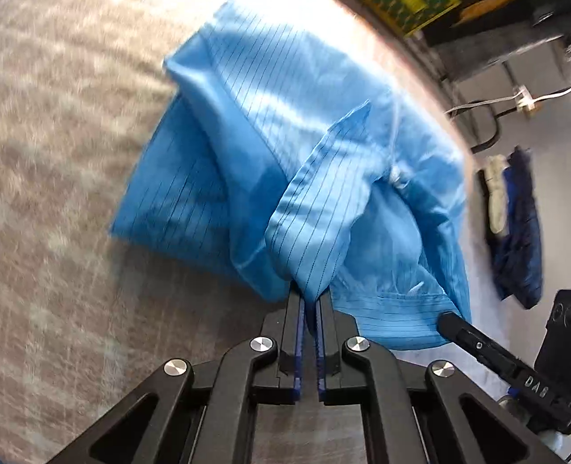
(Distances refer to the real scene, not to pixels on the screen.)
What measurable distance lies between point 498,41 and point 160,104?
3.035 ft

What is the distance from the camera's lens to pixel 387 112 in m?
0.221

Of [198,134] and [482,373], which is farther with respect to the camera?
[482,373]

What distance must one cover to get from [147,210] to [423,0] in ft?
3.139

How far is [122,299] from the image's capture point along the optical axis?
13.0 cm

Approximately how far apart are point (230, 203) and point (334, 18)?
34.5 cm

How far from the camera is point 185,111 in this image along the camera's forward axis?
0.502ft

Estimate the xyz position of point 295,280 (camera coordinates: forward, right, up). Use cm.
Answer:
(11.5, 0.4, -2.0)

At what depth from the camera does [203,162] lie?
151 millimetres

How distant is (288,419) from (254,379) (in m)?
0.134

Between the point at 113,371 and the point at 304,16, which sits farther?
the point at 304,16

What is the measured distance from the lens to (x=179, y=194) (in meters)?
0.143

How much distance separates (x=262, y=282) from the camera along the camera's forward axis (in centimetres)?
14.0

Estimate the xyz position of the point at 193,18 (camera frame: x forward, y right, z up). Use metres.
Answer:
(0.182, -0.088, 0.189)

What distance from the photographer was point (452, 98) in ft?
3.006

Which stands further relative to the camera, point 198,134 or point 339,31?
point 339,31

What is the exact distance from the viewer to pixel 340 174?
0.500 ft

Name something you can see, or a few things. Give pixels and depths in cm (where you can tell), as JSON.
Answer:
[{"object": "light blue garment", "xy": [288, 148], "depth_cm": 15.9}, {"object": "dark rack", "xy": [552, 5]}, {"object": "dark jacket", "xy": [516, 228], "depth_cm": 38.7}, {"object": "beige checked cover", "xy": [38, 206]}]
